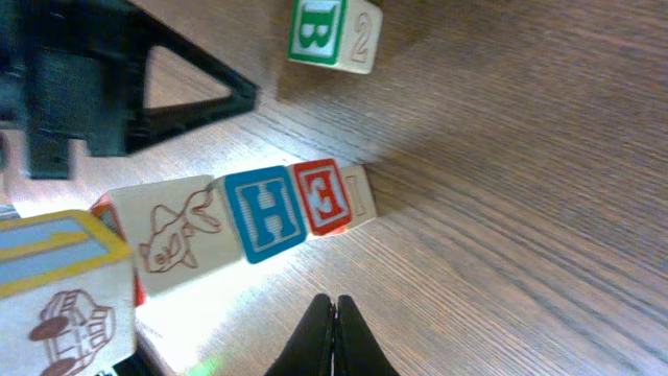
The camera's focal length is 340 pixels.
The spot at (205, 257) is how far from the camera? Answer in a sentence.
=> The distance from the camera to the spot at (205, 257) is 4.1 inches.
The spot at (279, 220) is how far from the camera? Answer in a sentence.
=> The distance from the camera to the spot at (279, 220) is 5.0 inches.
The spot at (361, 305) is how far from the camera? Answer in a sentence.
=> The distance from the camera to the spot at (361, 305) is 7.6 inches.
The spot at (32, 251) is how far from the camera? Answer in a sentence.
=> The distance from the camera to the spot at (32, 251) is 3.1 inches.
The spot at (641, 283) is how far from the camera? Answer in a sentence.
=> The distance from the camera to the spot at (641, 283) is 4.8 inches.
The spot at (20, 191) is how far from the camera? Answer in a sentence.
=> The distance from the camera to the spot at (20, 191) is 22.1 inches.
